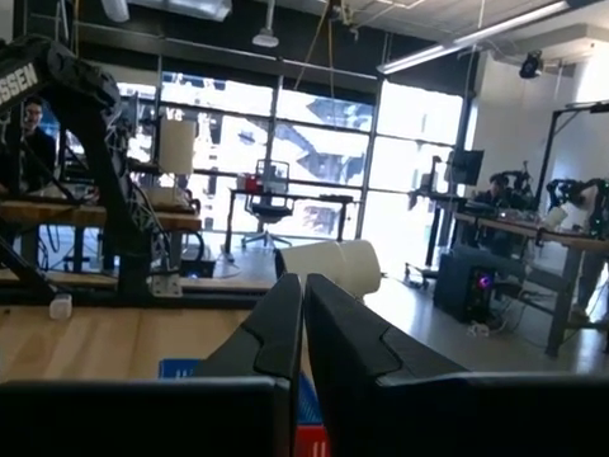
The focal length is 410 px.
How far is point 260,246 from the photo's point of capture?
445.9 centimetres

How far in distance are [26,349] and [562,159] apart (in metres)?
4.351

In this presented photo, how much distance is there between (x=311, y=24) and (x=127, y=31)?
1921 millimetres

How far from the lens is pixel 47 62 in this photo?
1.304ft

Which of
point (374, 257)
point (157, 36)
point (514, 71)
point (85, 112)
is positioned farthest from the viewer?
point (514, 71)

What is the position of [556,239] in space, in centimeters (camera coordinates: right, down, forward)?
(176.9, 7.6, 305.5)

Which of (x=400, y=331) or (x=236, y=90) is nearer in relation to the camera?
(x=400, y=331)

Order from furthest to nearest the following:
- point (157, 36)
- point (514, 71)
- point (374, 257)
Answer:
1. point (514, 71)
2. point (157, 36)
3. point (374, 257)

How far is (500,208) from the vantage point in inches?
148.50

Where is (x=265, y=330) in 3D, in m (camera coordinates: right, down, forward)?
(-0.007, 0.018, 0.072)

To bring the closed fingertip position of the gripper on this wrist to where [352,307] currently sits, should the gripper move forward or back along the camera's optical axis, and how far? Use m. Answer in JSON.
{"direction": "back", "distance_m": 0.026}

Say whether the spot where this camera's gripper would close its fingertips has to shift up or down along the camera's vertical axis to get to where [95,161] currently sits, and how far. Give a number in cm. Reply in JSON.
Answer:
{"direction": "up", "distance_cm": 10.9}

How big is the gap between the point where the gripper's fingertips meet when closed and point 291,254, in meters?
0.533

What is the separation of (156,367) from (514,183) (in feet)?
12.863

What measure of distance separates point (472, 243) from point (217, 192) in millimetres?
2587

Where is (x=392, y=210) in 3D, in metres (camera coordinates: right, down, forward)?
(1.008, -0.214, 4.900)

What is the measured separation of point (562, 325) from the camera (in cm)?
311.3

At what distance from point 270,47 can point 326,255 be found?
13.930 ft

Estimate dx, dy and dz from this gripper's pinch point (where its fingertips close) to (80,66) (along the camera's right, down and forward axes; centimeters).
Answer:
(-25.5, -20.1, 33.6)

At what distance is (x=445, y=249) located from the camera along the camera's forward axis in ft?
12.756

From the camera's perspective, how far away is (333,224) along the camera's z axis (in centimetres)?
475.6

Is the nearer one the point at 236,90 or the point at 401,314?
the point at 401,314

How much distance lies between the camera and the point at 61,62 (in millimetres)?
422

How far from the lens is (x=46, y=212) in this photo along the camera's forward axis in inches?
59.55

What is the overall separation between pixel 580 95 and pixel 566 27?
0.676 metres

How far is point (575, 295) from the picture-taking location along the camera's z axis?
10.622 feet

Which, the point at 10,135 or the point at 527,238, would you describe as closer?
the point at 10,135
